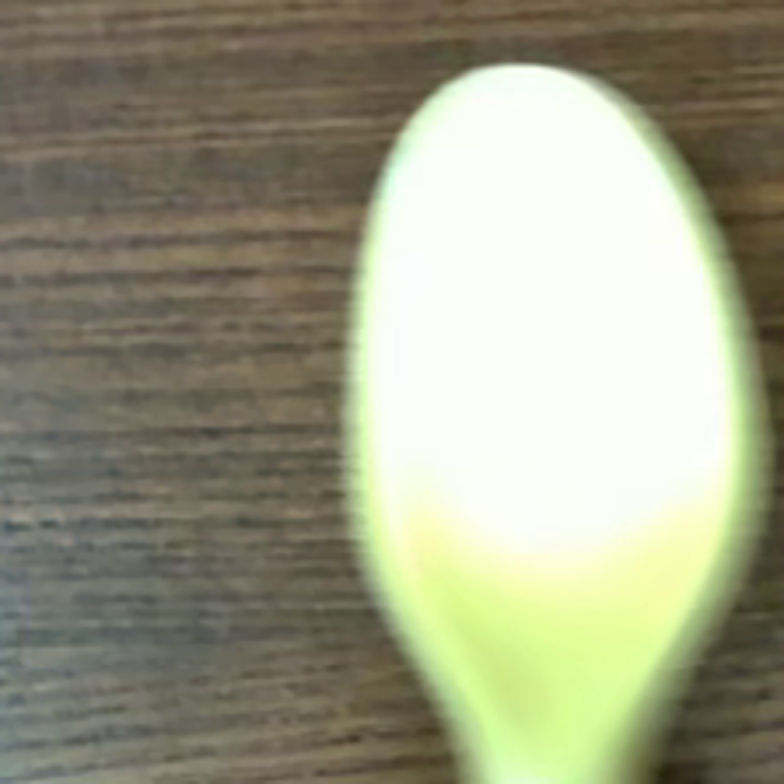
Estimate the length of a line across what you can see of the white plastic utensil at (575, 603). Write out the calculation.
True size: about 3.0 cm
Endpoints: (379, 603), (726, 603)
Size in pixels = 726 - 379 = 347 px
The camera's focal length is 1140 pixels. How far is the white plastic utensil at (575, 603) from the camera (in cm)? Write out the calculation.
Distance from the camera = focal length * true size / size in pixels = 1140 * 3.0 / 347 = 9.9 cm
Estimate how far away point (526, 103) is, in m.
0.104
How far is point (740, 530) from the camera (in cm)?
10.0
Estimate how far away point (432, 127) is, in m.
0.105
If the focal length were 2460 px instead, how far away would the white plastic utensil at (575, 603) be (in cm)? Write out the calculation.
Distance from the camera = focal length * true size / size in pixels = 2460 * 3.0 / 347 = 21.3 cm
